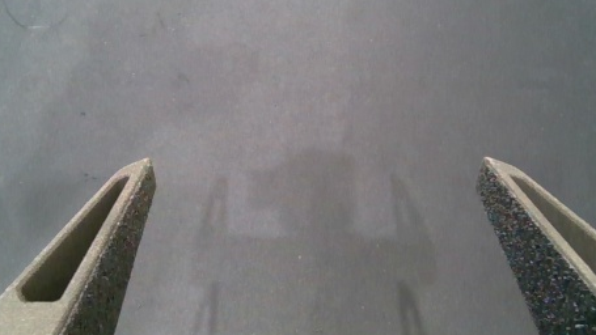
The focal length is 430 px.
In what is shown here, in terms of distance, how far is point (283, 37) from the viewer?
11.54 inches

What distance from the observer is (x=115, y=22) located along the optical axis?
0.297 metres

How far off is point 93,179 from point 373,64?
18.9 cm

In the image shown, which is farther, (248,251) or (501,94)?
(501,94)

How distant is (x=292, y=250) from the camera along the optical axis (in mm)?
229

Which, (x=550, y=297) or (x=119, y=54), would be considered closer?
(x=550, y=297)

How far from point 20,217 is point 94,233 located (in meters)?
0.179

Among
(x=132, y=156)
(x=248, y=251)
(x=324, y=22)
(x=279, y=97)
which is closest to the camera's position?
(x=248, y=251)

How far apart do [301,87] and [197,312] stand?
5.93 inches

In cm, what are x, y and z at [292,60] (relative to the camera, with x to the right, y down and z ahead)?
(-0.4, -7.0, 28.5)

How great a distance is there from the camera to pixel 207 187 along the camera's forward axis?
24.4 centimetres

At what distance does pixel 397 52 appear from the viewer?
0.289m

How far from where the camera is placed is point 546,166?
25.5cm

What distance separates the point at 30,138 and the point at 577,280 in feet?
0.925

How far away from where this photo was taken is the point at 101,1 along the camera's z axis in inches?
12.01

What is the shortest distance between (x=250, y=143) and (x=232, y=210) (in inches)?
1.72

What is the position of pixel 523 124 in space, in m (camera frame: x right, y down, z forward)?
(0.137, -0.026, 0.267)

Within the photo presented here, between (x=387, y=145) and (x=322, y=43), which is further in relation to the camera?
(x=322, y=43)

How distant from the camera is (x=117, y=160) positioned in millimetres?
250

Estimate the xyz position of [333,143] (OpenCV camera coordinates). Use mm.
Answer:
(21, -14, 258)

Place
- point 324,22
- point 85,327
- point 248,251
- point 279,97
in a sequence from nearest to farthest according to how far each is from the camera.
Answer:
point 85,327
point 248,251
point 279,97
point 324,22

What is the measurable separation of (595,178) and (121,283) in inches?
10.40

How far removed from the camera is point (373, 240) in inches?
9.16
